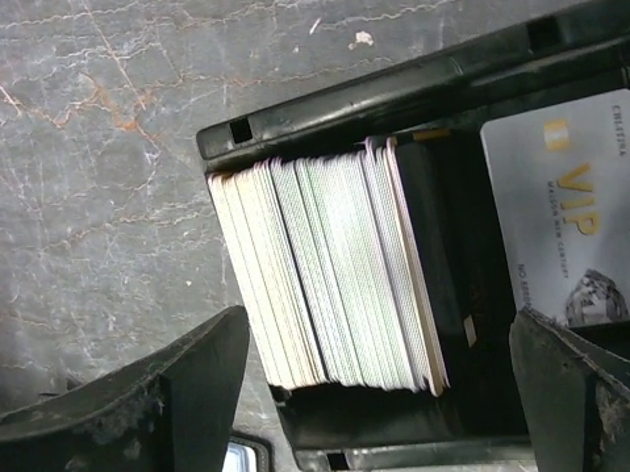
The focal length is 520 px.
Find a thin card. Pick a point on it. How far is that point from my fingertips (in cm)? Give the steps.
Where the fingertips would meet: at (377, 317), depth ≈ 14.9 cm
Thin card: at (566, 162), depth ≈ 19.4 cm
Ahead = object depth − fingertip depth = 19.4 − 14.9 = 4.5 cm
Right of the fingertips ≈ 7.1 cm
Down from the fingertips ≈ -5.3 cm
Straight-line distance = √(ahead² + right² + down²) = √(4.5² + 7.1² + (-5.3)²) = 9.9 cm
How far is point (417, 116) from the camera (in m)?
0.177
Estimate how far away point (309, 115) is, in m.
0.148
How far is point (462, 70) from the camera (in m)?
0.131
